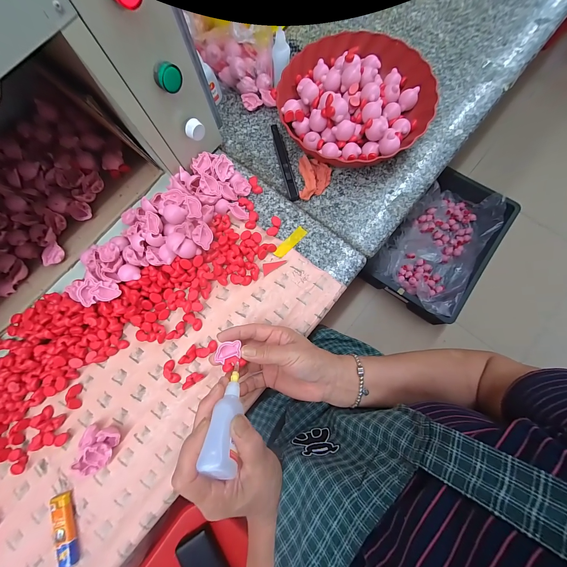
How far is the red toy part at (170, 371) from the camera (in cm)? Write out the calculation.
Edges: (167, 361), (176, 383)
Physical size ≈ 3.3 cm
Size in pixels = √((176 - 167)² + (383 - 361)²) = 24 px
Focal length ≈ 250 px
Depth = focal length · physical size / size in pixels = 250 · 3.3 / 24 = 34.4 cm
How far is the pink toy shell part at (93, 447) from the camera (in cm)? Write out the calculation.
Edges: (110, 425), (84, 475)
Physical size ≈ 7.2 cm
Size in pixels = √((110 - 84)² + (475 - 425)²) = 56 px
Depth = focal length · physical size / size in pixels = 250 · 7.2 / 56 = 32.1 cm
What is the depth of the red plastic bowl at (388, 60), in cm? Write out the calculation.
Edges: (276, 98), (439, 98)
Physical size ≈ 26.5 cm
Size in pixels = 439 - 276 = 163 px
Depth = focal length · physical size / size in pixels = 250 · 26.5 / 163 = 40.6 cm
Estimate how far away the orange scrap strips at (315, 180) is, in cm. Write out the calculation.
Edges: (304, 154), (304, 200)
Physical size ≈ 7.4 cm
Size in pixels = 200 - 154 = 46 px
Depth = focal length · physical size / size in pixels = 250 · 7.4 / 46 = 40.2 cm
